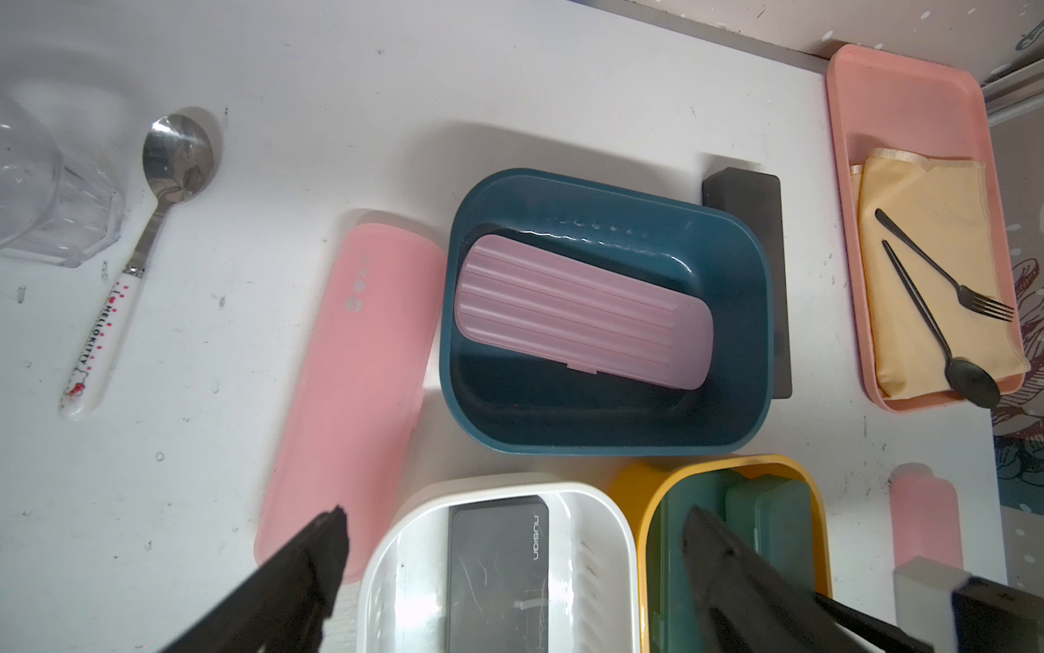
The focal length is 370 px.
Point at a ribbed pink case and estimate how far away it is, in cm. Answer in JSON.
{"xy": [583, 316], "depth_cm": 27.0}
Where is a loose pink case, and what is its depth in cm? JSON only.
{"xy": [349, 384], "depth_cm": 24.1}
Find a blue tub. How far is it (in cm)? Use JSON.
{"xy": [735, 284], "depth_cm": 29.7}
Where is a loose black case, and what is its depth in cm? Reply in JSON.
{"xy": [751, 197], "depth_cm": 33.8}
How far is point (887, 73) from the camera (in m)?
0.442
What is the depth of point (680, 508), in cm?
25.3
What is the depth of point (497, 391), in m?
0.280
